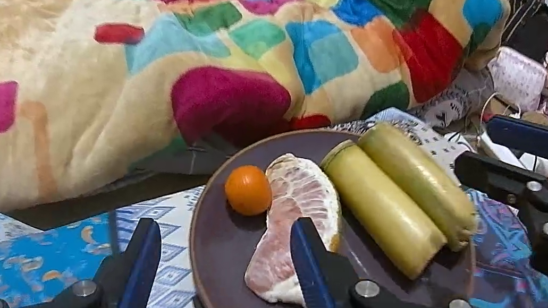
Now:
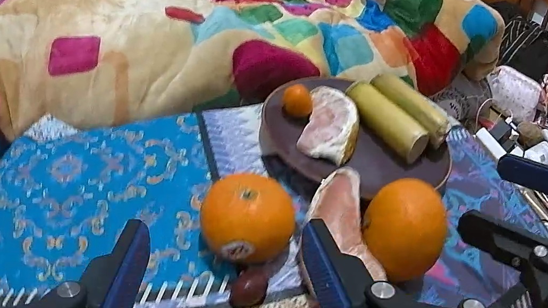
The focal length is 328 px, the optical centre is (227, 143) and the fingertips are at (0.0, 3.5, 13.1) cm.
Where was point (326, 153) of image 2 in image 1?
[287, 297]
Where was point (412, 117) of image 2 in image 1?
[419, 207]
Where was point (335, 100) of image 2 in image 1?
[306, 185]
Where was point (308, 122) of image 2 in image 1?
[264, 230]
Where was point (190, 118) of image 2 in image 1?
[101, 227]
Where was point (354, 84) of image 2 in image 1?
[335, 147]
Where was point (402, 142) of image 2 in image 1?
[406, 256]
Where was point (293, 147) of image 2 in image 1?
[238, 285]
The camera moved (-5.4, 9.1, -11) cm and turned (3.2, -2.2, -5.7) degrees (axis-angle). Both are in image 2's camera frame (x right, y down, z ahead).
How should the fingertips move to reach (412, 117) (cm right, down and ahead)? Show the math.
Match in image 1: (419, 207)
Lens distortion: too large to triangulate
Depth by eye ≈ 28.3 cm
Right of the camera ≈ 18.1 cm
Down from the camera ≈ -2.5 cm
From the fingertips = (right, down, depth) - fingertips = (18.1, -2.5, 28.3) - (0.0, 3.5, 13.1) = (18.1, -6.0, 15.2) cm
Between the fingers? no
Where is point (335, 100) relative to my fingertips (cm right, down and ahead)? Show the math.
Match in image 1: (306, 185)
Lens distortion: small
Corrected for the turn = (306, 185) rotated by (-3.2, 2.2, 5.7) degrees = (315, 213)
Parallax in y = 213 - 100 = 113 px
Pixels from centre = 213 - 143 = 70 px
Depth = (focal length × move down - pixels from centre × move ahead) / parallax = (328 × 9.1 - 70 × (-11)) / 113 = (2984.8 - (-770)) / 113 = 3754.8 / 113 = 33.2 cm
Right of the camera ≈ 11.5 cm
Down from the camera ≈ -4.6 cm
From the fingertips = (right, down, depth) - fingertips = (11.5, -4.6, 33.2) - (0.0, 3.5, 13.1) = (11.5, -8.1, 20.1) cm
Between the fingers? no
